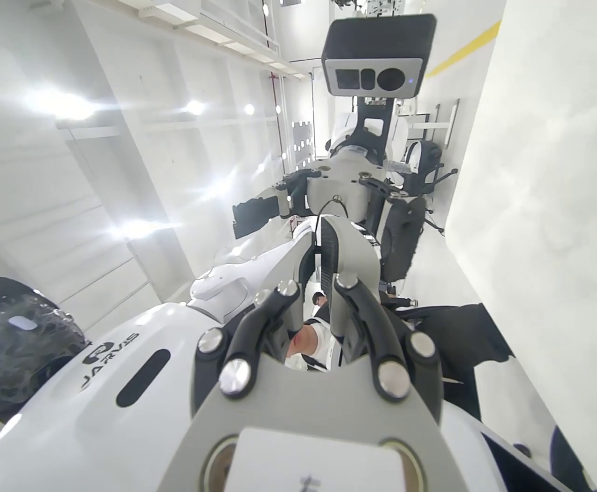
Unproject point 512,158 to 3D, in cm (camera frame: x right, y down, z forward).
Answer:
(28.1, -10.3, 29.7)

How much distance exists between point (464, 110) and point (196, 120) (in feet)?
14.56

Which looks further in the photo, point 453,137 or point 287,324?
point 453,137

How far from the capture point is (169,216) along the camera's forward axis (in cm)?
374.5

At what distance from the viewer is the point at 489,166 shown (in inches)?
13.94

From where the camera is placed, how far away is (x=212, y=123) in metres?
4.30

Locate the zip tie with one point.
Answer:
[334, 202]

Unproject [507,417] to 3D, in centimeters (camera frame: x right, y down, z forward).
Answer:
(102.1, 100.6, 110.5)

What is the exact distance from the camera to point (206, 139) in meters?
4.22

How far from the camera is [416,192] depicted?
8.298 ft

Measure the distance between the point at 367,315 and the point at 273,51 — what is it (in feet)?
23.38

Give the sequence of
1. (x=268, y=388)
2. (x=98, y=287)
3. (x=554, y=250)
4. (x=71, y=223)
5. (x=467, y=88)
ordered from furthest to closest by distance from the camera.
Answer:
(x=98, y=287) → (x=71, y=223) → (x=467, y=88) → (x=554, y=250) → (x=268, y=388)

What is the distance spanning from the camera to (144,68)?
3373 mm

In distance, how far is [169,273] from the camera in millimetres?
3979

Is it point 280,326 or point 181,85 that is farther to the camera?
point 181,85

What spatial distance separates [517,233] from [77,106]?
4.53 meters

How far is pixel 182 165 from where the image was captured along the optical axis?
390.7cm

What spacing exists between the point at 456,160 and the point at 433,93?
5.077ft
